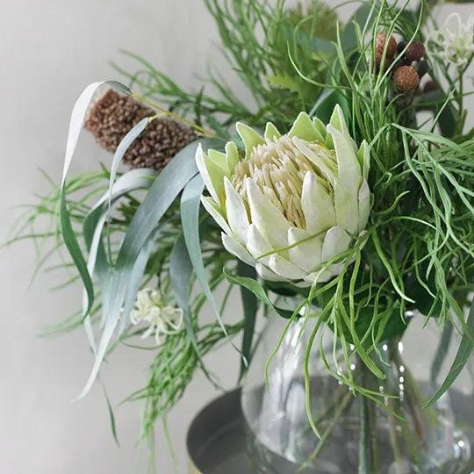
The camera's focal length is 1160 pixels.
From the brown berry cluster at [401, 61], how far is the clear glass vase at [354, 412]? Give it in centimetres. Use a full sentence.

From the brown berry cluster at [401, 61] to the clear glass vase at [354, 412] it is 29 cm.

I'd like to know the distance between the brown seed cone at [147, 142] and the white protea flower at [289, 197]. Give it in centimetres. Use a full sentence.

The distance of the brown seed cone at [147, 142] from the white protea flower at [289, 197] is about 19 cm.

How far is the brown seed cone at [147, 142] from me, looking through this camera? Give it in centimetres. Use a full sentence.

The brown seed cone at [147, 142] sits 86 cm from the camera.

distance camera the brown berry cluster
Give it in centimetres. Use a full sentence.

In this image, the depth of the brown berry cluster is roughly 76 cm.

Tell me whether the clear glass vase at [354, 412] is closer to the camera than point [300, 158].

No.

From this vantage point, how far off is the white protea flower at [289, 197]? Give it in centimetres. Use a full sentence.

Relative to the camera, the white protea flower at [289, 197] sits at a depth of 71 cm.

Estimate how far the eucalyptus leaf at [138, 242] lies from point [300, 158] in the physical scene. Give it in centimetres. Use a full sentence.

Measured point to point, point [300, 158] and the eucalyptus leaf at [138, 242] are 14 cm apart.

